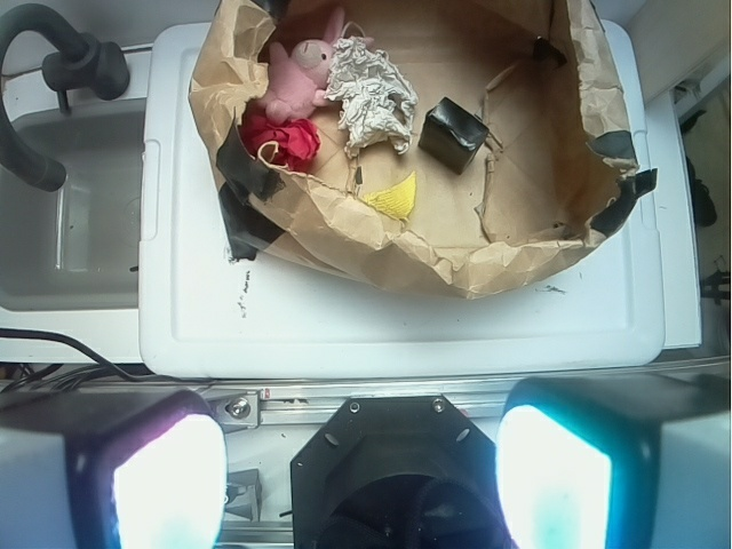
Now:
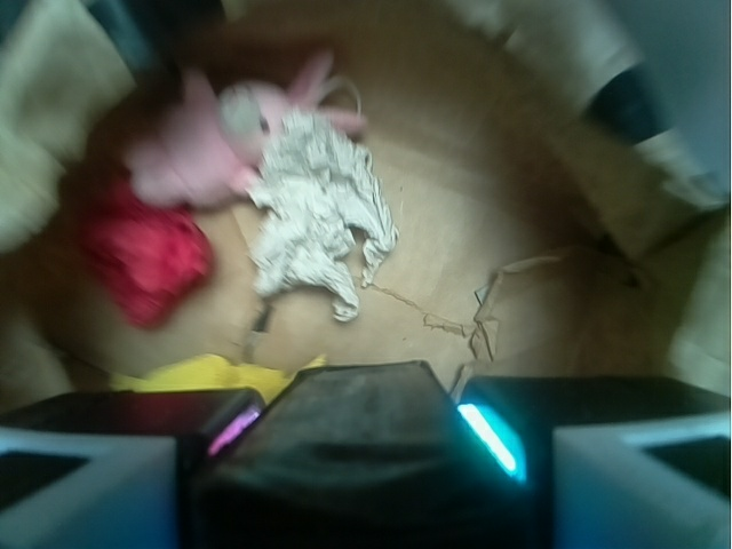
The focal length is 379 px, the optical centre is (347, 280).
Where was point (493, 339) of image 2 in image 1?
[497, 135]
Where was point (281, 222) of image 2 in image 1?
[353, 97]
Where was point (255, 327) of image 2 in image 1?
[356, 180]
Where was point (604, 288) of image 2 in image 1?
[547, 79]
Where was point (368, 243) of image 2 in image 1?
[402, 103]
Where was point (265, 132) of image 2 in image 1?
[325, 60]
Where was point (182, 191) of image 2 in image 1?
[289, 112]
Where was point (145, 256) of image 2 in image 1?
[291, 141]
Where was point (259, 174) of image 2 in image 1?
[328, 87]
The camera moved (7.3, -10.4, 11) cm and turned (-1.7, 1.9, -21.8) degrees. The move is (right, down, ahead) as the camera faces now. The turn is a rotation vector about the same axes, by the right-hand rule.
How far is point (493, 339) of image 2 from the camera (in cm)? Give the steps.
In image 1: (497, 135)
Lens distortion: small
With the camera's turn undone = (497, 135) rotated by (1.7, -1.9, 21.8) degrees = (529, 188)
Disparity in y = 188 − 339 = -151 px
Pixels from centre = 188 − 280 = -92 px
Depth = (focal length × move down − pixels from centre × move ahead) / disparity = (379 × (-10.4) − (-92) × 11) / (-151) = (-3941.6 − (-1012)) / (-151) = -2929.6 / (-151) = 19.4 cm
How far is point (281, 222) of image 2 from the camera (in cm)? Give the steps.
In image 1: (353, 97)
Lens distortion: small
With the camera's turn undone = (353, 97) rotated by (1.7, -1.9, 21.8) degrees = (411, 97)
Disparity in x = 411 − 281 = 130 px
Pixels from centre = 411 − 347 = 64 px
Depth = (focal length × move right − pixels from centre × move ahead) / disparity = (379 × 7.3 − 64 × 11) / 130 = (2766.7 − 704) / 130 = 2062.7 / 130 = 15.9 cm
